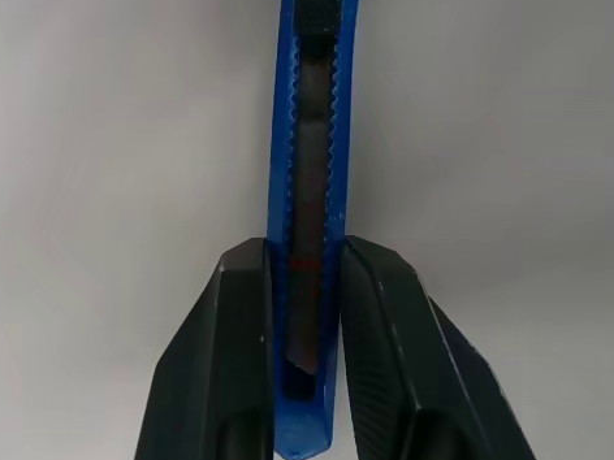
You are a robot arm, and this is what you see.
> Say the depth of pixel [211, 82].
Approximately 10.5 cm.
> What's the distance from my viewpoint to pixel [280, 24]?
Approximately 9.6 cm.
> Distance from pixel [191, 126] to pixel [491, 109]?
Approximately 5.8 cm.
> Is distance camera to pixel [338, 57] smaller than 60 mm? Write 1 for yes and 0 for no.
0
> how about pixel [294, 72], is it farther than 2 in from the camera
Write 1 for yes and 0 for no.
1
